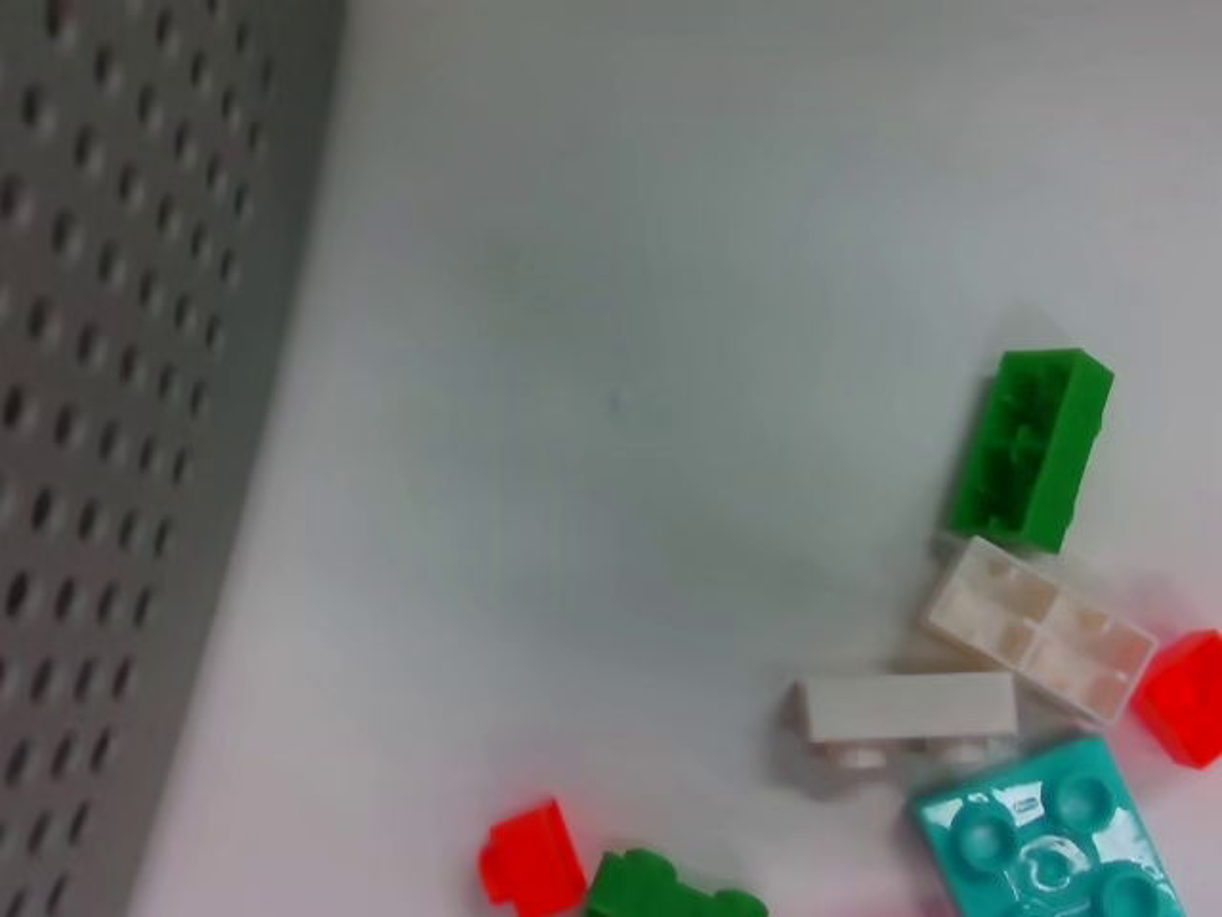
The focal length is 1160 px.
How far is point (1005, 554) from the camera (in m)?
0.18
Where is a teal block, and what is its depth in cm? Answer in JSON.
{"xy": [1041, 841], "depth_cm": 18.0}
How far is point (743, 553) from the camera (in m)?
0.20
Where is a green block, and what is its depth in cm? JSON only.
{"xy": [1032, 451], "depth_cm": 18.7}
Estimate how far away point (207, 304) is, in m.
0.17
